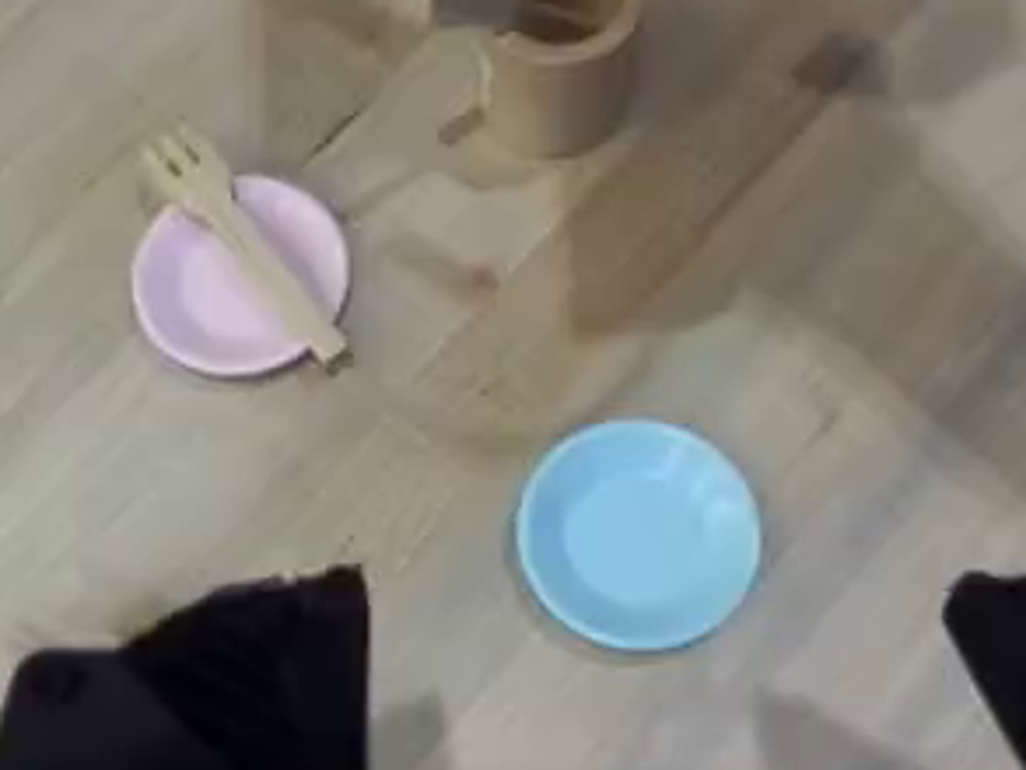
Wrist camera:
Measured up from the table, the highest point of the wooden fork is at 1.9 cm.
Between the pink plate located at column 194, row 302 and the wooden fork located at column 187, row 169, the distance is 4.9 cm.
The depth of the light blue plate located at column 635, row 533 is 42.9 cm.
